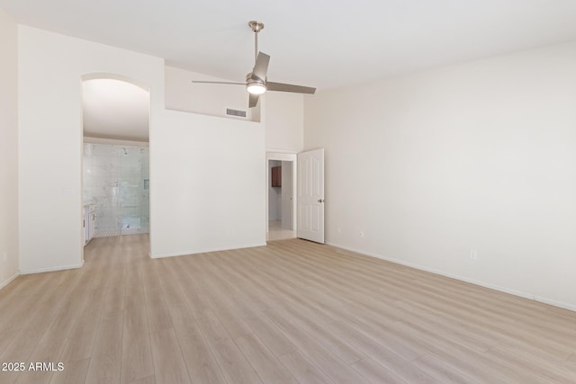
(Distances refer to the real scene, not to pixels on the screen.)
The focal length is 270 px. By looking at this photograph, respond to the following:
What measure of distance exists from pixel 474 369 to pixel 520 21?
3.43 metres

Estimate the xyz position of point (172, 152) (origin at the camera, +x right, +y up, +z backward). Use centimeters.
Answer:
(-209, 71, -482)

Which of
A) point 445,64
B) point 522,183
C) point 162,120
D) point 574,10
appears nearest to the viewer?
point 574,10

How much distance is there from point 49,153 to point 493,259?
249 inches

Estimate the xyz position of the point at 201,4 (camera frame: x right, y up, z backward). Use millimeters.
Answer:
(-960, 2068, -2953)

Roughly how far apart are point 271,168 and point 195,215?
5.41 metres

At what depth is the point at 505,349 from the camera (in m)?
2.12

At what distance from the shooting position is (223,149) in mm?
5359

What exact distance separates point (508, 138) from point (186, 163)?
4.95m

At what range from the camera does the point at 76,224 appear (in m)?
4.01

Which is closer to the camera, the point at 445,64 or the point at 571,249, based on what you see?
the point at 571,249

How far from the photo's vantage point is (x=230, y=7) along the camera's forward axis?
118 inches

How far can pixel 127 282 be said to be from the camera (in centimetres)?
349

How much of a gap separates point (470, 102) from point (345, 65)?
76.3 inches

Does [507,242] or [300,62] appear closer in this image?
[507,242]

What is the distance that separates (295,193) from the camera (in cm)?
698

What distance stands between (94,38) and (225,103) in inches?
93.3

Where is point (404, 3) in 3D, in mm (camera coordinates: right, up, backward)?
(1225, 1986, -2809)

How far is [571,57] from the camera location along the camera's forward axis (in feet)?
9.88

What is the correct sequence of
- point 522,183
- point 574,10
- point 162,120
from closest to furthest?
point 574,10
point 522,183
point 162,120

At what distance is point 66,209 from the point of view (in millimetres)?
3934

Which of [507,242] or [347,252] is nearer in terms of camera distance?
[507,242]

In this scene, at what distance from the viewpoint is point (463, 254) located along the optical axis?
12.6 feet
